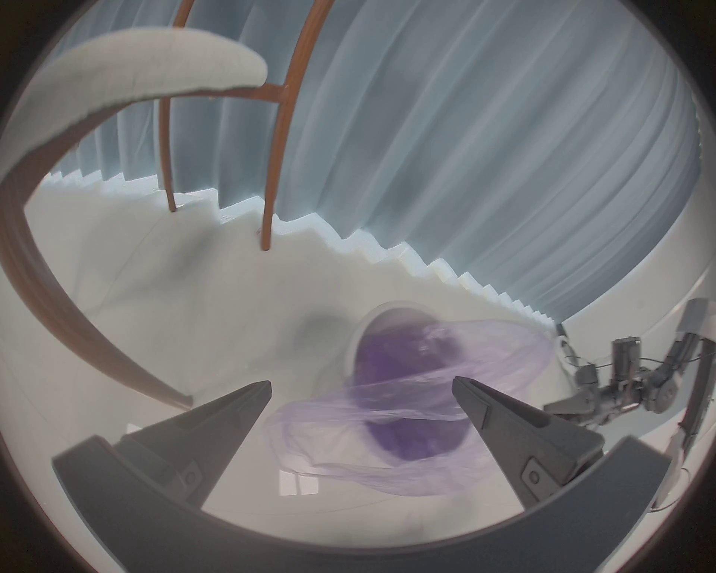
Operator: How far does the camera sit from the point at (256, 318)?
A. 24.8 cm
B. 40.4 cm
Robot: B.
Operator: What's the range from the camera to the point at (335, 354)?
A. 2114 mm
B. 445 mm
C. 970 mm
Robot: B.
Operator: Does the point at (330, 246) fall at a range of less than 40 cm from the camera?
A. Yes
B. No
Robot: B.
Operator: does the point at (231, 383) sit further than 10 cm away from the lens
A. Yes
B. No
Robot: A.
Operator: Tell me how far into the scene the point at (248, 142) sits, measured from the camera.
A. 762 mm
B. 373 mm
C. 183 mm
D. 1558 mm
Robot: B.
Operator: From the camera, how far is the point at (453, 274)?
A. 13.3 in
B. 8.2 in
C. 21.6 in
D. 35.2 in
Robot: D.
